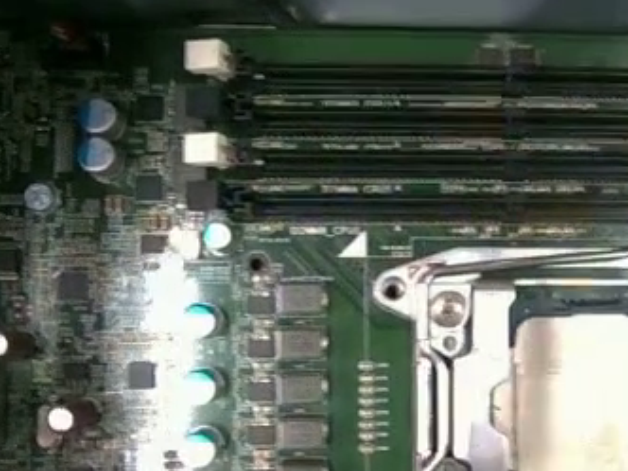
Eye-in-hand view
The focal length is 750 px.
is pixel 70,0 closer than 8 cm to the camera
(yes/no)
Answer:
No
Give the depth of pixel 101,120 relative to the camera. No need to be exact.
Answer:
Approx. 18 cm
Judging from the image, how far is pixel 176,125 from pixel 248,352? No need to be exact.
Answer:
Approx. 6 cm
